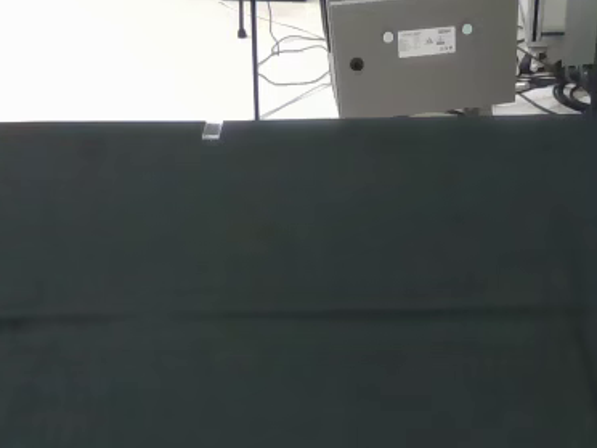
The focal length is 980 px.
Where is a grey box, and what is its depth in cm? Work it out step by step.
Position in the image: (369, 7)
Endpoints: (329, 41), (514, 41)
Span in the image = 514 − 329 = 185 px
Physical span ≈ 43.4 cm
Depth = focal length × physical span / span in the image = 980 × 43.4 / 185 = 229.9 cm
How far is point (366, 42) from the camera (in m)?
2.235
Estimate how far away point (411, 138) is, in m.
1.029
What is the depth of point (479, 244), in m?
0.881
